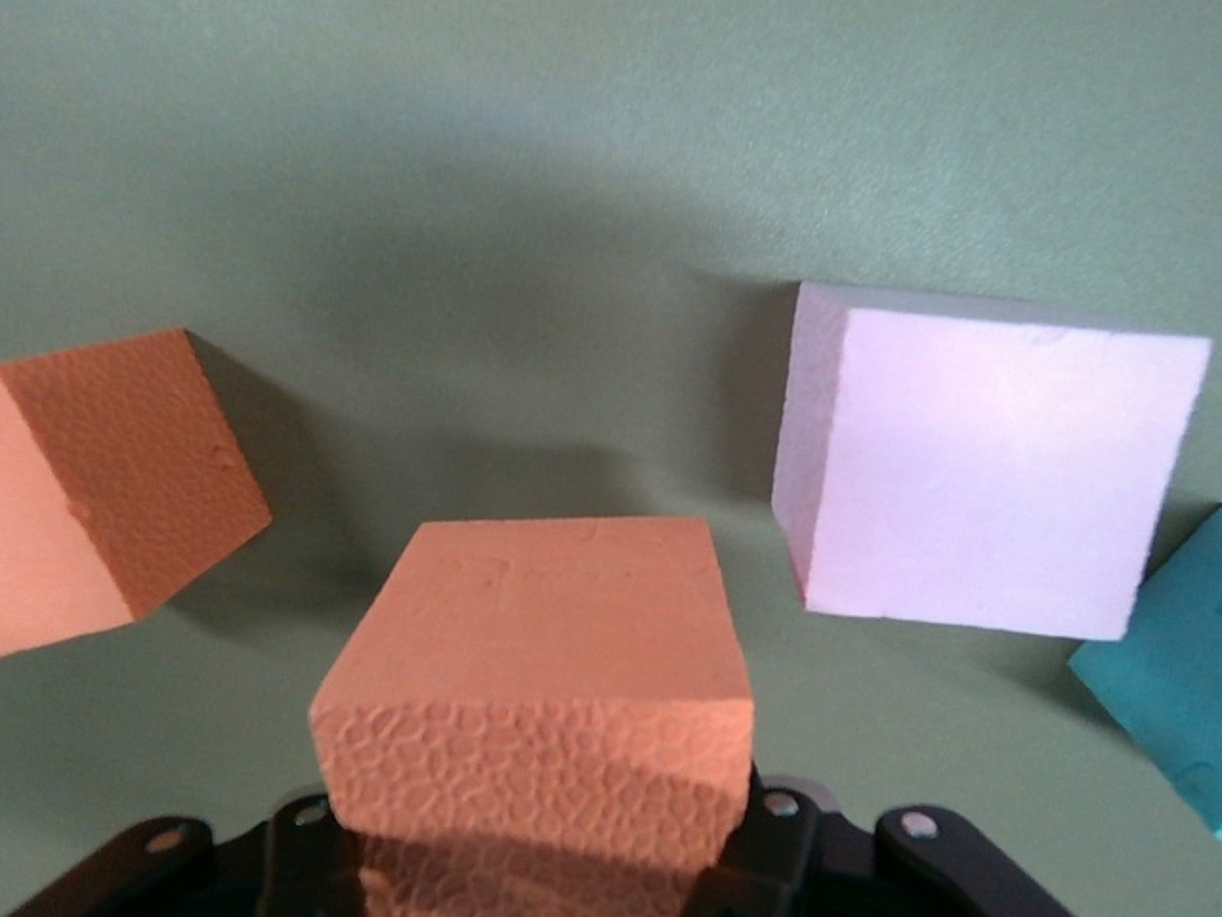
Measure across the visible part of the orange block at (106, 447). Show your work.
Actual span ≈ 6.2 cm
Opposite edges: (86, 346), (142, 616)
Span in pixels = √((142 − 86)² + (616 − 346)²) = 276 px
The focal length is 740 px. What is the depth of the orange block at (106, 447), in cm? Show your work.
Distance = focal length × actual span ÷ span in pixels = 740 × 6.2 ÷ 276 = 16.6 cm
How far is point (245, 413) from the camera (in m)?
0.205
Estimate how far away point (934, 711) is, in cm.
21.5
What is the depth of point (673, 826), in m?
0.102
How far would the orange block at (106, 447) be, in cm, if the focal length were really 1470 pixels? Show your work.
Distance = focal length × actual span ÷ span in pixels = 1470 × 6.2 ÷ 276 = 33.0 cm
